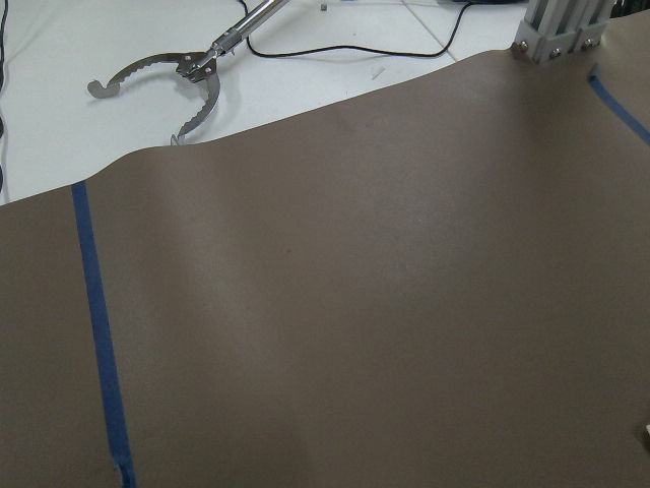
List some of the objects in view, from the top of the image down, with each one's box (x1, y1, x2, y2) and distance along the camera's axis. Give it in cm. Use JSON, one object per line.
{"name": "brown paper sheet", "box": [0, 14, 650, 488], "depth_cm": 29.1}
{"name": "blue tape strip", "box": [589, 64, 650, 145], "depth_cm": 38.0}
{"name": "blue tape strip", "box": [71, 182, 136, 488], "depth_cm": 24.3}

